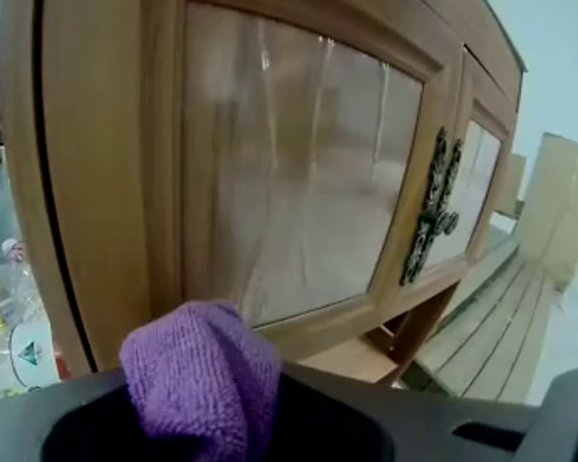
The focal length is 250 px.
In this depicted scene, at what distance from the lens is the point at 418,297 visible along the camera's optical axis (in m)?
0.320

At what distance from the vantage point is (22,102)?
4.6 cm

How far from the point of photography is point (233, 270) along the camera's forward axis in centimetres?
13.6

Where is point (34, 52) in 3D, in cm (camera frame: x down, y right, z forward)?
(-5.8, -7.3, 4.2)

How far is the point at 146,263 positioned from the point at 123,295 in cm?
1.9

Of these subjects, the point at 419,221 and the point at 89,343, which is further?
the point at 419,221

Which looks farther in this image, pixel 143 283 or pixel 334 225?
pixel 334 225

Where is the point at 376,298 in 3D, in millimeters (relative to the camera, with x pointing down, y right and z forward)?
(64, 85, 245)

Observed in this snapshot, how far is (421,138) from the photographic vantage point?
0.187m

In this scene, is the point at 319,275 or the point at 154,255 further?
the point at 319,275

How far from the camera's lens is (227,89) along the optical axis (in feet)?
0.315

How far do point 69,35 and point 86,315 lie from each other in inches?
4.46

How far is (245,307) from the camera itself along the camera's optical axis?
0.154 meters

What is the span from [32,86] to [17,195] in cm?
3.8

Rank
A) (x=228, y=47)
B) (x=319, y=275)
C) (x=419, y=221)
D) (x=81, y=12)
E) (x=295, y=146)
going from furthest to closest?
(x=419, y=221) > (x=319, y=275) > (x=295, y=146) > (x=228, y=47) > (x=81, y=12)

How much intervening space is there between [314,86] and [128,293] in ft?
0.442

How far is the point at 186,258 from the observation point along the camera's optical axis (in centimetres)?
11.4

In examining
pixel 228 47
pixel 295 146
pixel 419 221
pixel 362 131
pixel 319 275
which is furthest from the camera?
pixel 419 221

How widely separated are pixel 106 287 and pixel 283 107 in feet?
0.382

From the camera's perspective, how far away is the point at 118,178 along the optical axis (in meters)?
0.077

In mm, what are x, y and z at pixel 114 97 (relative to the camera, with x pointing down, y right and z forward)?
(-47, -56, 66)

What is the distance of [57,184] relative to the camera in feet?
0.208

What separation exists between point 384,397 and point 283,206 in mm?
99
